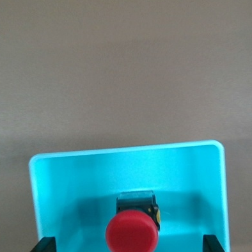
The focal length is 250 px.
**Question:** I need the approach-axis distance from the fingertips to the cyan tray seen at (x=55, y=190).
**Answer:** About 0.050 m.

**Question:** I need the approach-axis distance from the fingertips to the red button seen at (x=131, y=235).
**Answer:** About 0.008 m.

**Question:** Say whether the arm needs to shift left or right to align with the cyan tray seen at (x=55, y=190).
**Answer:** Going by the photo, left.

